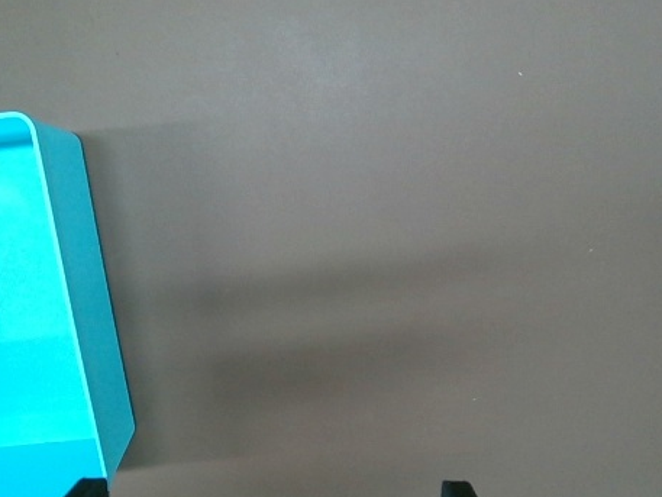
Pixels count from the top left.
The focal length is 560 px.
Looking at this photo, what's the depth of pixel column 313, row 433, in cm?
around 56.2 cm

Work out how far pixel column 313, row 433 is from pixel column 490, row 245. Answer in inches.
around 10.1 in

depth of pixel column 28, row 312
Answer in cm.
around 53.3 cm

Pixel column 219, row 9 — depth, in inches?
around 19.5 in

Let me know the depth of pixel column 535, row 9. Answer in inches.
around 19.8 in

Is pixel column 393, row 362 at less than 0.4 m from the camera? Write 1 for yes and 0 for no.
0

